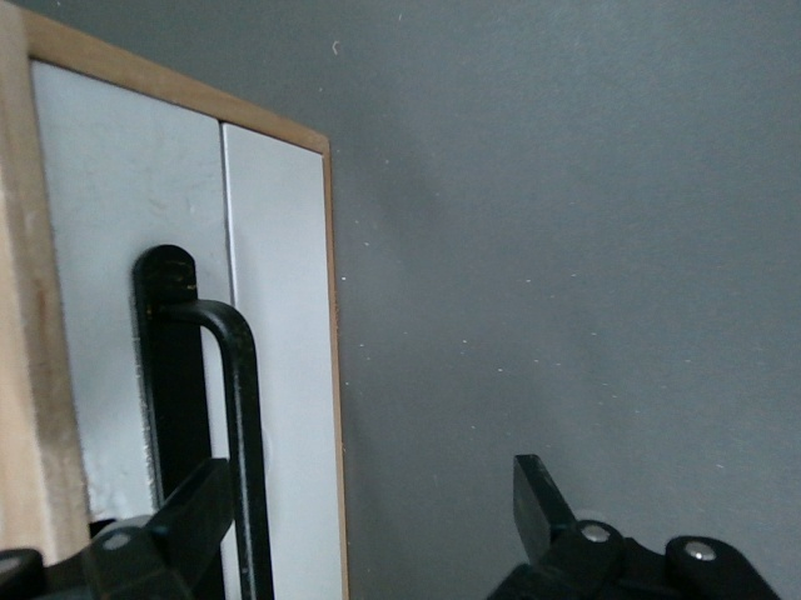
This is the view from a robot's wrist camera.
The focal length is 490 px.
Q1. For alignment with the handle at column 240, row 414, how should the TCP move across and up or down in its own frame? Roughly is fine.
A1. left: 5 cm, up: 2 cm

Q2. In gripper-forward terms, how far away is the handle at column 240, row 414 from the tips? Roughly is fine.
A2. 1 cm

